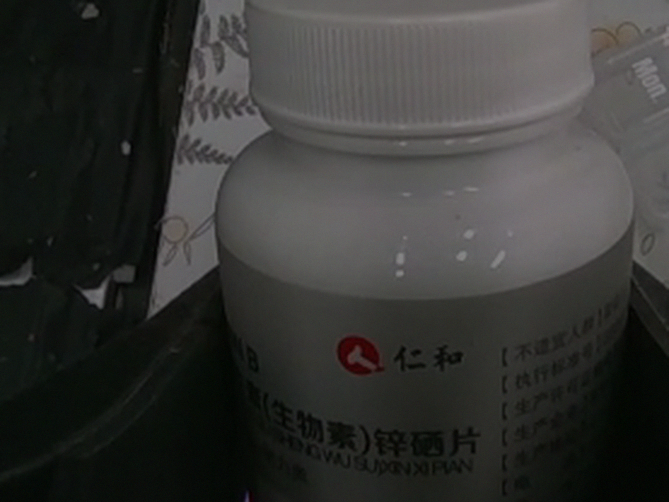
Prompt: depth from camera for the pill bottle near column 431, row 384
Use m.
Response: Around 0.099m

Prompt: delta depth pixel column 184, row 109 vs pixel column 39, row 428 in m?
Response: Around 0.230m

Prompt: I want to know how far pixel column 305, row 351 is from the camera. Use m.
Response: Around 0.102m

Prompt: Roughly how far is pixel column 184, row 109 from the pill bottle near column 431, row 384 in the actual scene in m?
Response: Around 0.233m

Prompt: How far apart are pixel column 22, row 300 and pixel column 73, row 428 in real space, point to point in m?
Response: Around 0.233m

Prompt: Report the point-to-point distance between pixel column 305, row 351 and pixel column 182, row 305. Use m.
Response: Around 0.027m

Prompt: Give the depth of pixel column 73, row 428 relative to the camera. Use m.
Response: Around 0.086m

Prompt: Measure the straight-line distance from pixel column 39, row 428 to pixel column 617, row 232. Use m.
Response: Around 0.061m

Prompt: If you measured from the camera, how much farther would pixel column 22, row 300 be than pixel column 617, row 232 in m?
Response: Around 0.204m

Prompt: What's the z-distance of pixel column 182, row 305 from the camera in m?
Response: Around 0.124m

